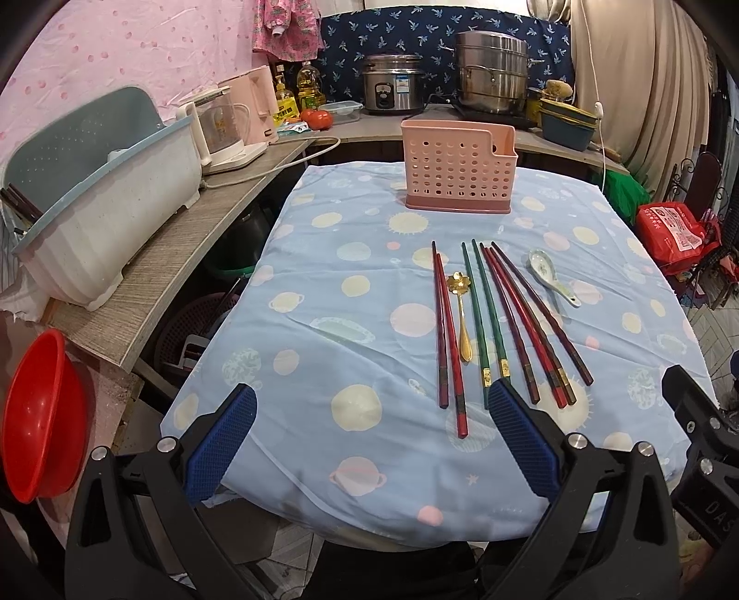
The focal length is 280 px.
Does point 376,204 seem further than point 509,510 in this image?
Yes

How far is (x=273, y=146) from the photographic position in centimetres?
67.4

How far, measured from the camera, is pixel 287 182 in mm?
737

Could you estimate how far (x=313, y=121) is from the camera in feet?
2.65

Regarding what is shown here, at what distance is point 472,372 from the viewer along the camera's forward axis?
251mm

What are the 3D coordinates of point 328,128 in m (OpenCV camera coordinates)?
(-0.143, -0.586, 0.837)

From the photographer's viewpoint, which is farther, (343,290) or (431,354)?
(343,290)

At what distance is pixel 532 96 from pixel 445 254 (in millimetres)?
1026

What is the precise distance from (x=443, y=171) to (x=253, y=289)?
335 millimetres

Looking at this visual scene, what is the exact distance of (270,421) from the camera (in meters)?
0.24

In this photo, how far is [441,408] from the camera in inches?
9.08

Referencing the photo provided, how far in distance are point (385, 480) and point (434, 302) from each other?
0.20 metres

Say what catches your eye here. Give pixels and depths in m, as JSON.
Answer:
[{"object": "pink perforated holder", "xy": [457, 166], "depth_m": 0.391}, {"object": "white ceramic spoon", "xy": [550, 275], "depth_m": 0.320}, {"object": "gold spoon", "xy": [462, 319], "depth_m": 0.296}]

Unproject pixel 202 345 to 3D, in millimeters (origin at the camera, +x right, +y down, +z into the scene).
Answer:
(-398, 109, 584)

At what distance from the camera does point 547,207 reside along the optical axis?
44.3 cm

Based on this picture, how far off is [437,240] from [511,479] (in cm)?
32.0

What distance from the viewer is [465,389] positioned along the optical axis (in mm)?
240

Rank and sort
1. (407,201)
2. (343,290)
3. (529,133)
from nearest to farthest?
(343,290) < (407,201) < (529,133)
